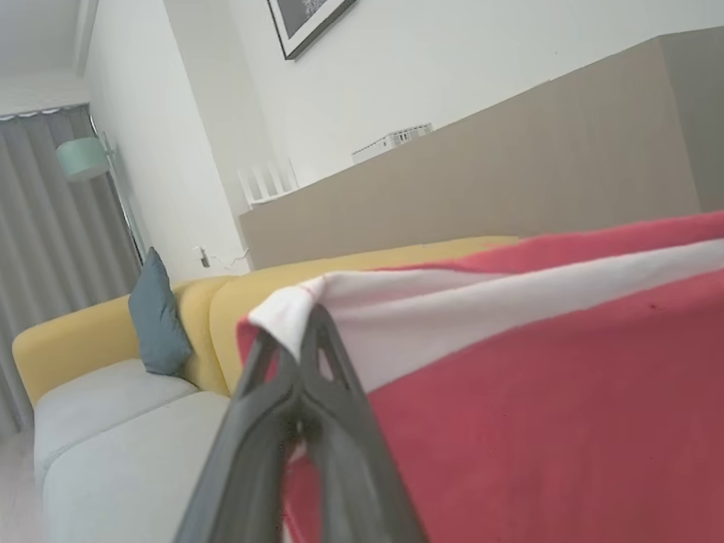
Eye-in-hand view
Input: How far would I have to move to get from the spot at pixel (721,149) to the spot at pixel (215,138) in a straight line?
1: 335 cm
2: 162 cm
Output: 2
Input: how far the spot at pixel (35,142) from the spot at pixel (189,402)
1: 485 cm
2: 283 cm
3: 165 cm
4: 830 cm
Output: 2
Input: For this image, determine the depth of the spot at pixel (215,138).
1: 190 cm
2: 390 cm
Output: 1
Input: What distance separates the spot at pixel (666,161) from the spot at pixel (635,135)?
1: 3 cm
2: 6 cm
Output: 2
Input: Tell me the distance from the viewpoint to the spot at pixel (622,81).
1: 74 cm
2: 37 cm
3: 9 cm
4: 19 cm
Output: 1
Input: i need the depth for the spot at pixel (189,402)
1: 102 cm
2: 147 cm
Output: 2
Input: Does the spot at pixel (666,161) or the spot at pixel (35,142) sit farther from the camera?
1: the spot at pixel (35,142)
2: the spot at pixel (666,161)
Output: 1
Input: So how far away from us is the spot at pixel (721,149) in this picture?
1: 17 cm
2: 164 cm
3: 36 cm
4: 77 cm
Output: 4
